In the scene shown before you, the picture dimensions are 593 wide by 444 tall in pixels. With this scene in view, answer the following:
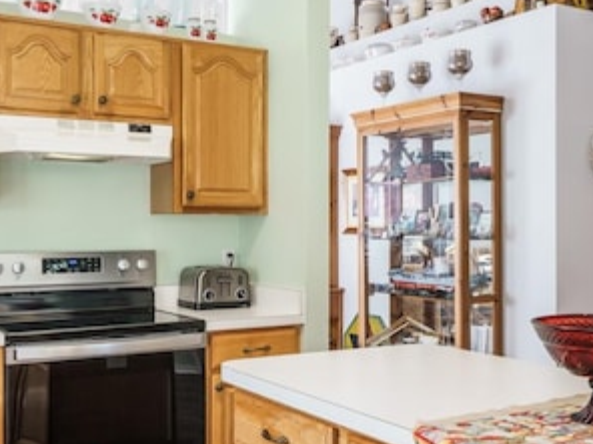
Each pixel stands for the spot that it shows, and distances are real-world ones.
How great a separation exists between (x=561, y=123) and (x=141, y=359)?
256cm

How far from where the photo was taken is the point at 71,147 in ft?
10.9

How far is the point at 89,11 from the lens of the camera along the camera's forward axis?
11.9ft

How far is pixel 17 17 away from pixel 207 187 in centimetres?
101

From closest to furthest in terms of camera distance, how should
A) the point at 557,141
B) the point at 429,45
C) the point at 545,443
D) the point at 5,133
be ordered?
the point at 545,443 < the point at 5,133 < the point at 557,141 < the point at 429,45

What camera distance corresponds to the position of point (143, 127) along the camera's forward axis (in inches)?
138

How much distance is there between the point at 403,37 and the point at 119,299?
2.79m

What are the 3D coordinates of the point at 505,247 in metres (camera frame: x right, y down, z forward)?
(1.17, 0.14, 4.75)

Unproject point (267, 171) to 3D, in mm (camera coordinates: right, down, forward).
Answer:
(-130, -231, 3894)

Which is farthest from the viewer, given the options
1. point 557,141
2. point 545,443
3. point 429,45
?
point 429,45

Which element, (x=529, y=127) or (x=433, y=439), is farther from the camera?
(x=529, y=127)

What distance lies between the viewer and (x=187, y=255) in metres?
4.00

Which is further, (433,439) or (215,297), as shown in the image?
(215,297)

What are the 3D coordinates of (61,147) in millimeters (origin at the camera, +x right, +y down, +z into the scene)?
(-896, -286, 3299)

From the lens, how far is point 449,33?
523 centimetres

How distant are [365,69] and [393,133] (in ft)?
3.33

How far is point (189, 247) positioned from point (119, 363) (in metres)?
0.95

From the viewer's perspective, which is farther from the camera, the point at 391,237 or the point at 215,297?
the point at 391,237

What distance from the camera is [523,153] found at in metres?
4.64

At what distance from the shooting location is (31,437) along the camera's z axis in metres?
3.01

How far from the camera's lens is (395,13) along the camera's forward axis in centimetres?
571

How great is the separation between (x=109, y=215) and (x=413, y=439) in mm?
2592

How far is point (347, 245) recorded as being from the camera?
19.3ft
